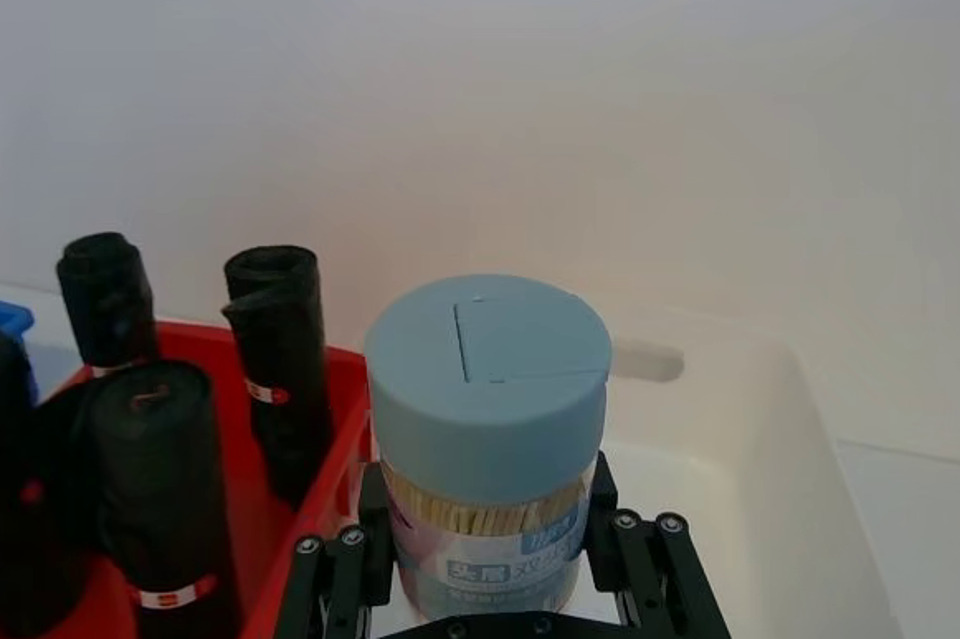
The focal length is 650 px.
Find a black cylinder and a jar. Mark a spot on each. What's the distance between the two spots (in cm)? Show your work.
Black cylinder: pixel (271, 311), depth ~ 32.2 cm
Jar: pixel (489, 364), depth ~ 11.5 cm
Gap across the image ~ 10.2 cm
Depth gap = 32.2 - 11.5 = 20.7 cm
Total distance = sqrt(gap across the image**2 + depth gap**2) = sqrt(10.2**2 + 20.7**2) = 23.1 cm
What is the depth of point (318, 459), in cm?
38.1
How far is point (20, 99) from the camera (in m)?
0.491
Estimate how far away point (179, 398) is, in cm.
24.2
